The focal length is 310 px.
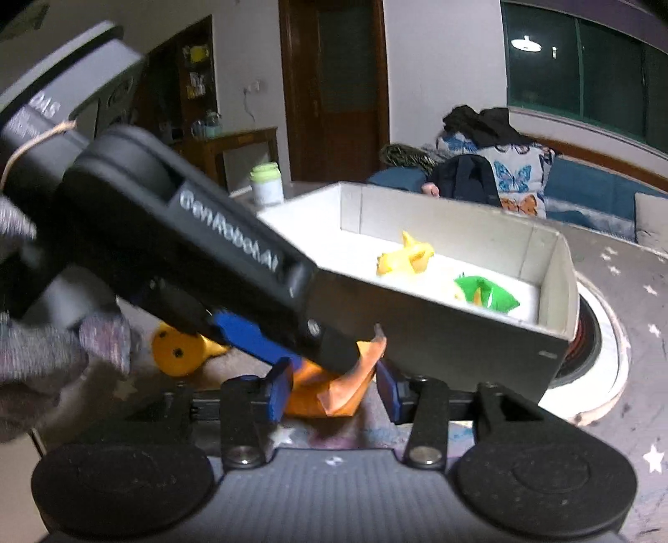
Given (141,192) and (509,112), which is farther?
(509,112)

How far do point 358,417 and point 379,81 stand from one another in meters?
2.210

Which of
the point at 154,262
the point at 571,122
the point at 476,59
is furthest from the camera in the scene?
the point at 571,122

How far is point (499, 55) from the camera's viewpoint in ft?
4.264

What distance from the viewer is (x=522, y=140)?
51.46 inches

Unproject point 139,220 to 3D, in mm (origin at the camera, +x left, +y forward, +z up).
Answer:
(51, 69, 18)

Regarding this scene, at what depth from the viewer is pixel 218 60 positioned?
86.92 inches

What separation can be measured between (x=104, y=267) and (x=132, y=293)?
0.019 metres

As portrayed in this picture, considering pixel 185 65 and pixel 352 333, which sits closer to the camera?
pixel 352 333

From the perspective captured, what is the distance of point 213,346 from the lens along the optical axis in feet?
0.728

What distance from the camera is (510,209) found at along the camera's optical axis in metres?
1.328

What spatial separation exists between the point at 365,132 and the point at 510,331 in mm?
2395

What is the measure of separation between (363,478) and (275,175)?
598 mm

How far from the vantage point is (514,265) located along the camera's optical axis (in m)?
0.303

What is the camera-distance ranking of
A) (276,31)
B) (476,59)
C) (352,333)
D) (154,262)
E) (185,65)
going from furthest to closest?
(185,65)
(276,31)
(476,59)
(352,333)
(154,262)

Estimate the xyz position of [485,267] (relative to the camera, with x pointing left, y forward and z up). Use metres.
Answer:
(-0.174, 0.328, 0.026)

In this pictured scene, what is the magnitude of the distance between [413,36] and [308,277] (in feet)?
7.305

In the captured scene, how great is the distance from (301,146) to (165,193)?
8.496 feet

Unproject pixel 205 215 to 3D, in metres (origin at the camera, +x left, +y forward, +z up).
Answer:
(0.034, 0.076, 0.020)

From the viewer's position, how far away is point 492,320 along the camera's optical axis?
0.507 ft

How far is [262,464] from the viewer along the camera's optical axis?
55mm

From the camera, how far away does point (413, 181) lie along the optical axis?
1.317m

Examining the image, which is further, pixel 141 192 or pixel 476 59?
pixel 476 59
